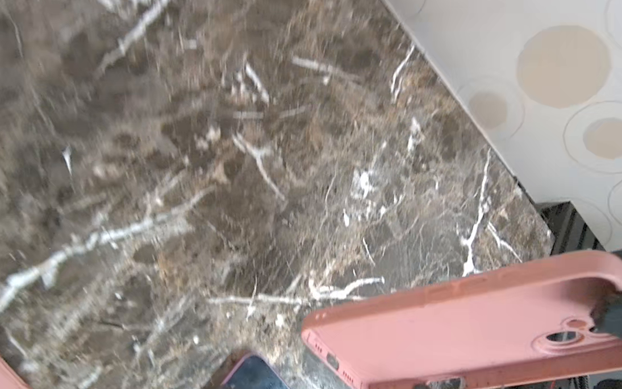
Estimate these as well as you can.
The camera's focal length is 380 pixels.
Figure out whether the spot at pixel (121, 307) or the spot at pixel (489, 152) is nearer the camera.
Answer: spot at pixel (121, 307)
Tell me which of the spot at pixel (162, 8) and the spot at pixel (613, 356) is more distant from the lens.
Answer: spot at pixel (162, 8)
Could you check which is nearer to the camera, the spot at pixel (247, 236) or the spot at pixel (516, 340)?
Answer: spot at pixel (516, 340)
